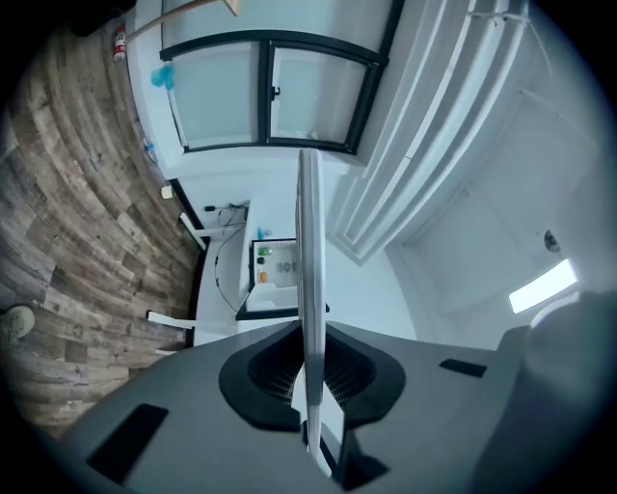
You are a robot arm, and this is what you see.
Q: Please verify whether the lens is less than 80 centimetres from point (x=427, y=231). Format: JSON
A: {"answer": false}
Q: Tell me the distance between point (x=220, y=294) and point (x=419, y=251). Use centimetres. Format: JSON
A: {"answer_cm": 272.6}
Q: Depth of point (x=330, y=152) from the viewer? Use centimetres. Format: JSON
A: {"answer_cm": 119.7}
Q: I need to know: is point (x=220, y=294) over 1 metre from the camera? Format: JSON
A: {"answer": true}
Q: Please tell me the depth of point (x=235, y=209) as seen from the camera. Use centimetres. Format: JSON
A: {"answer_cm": 135.6}
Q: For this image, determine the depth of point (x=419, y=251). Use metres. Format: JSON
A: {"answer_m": 1.931}
